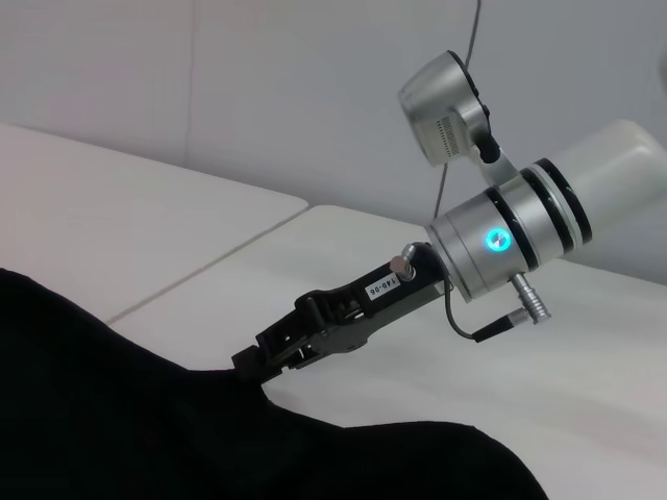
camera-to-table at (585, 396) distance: 50.0 centimetres
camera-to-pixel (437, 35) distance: 79.2 centimetres
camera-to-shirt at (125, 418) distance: 39.3 centimetres
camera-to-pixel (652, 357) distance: 57.6 centimetres
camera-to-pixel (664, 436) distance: 46.0 centimetres
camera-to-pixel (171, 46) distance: 90.2 centimetres
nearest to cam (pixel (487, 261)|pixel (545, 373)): pixel (487, 261)
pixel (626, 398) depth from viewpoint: 50.4 centimetres
